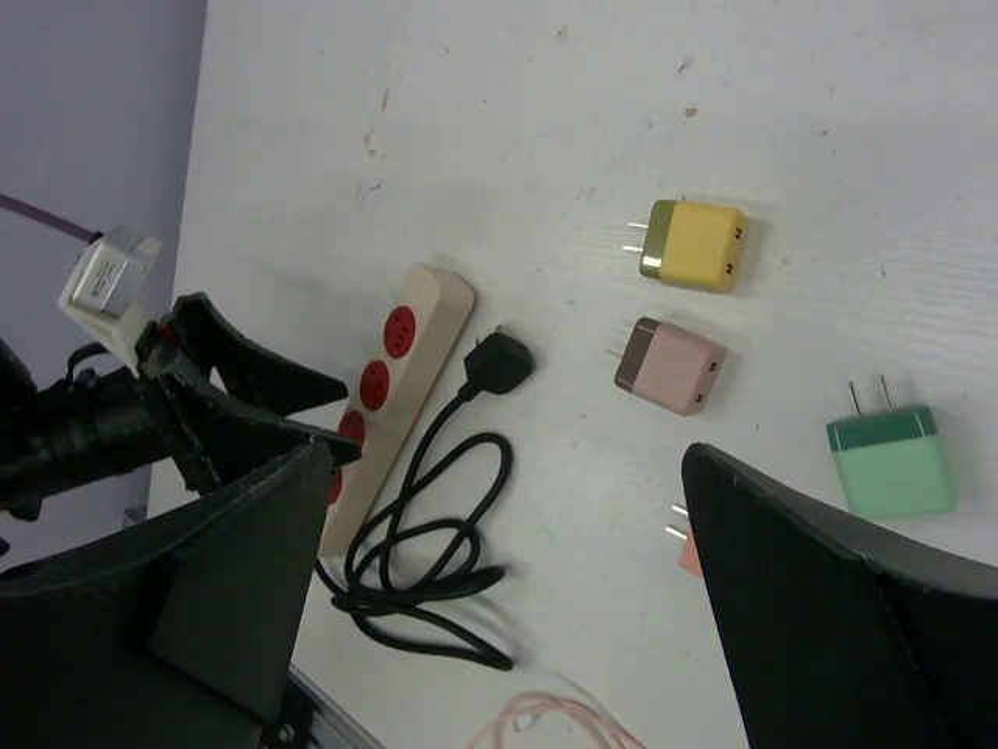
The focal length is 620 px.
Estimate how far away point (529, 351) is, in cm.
39.8
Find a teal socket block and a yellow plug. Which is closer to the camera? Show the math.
Teal socket block: pixel (889, 453), depth ≈ 25.8 cm
Yellow plug: pixel (694, 241), depth ≈ 30.7 cm
Comparison: 25.8 < 30.7
Closer to the camera: teal socket block
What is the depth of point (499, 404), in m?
0.413
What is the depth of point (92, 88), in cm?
60.9
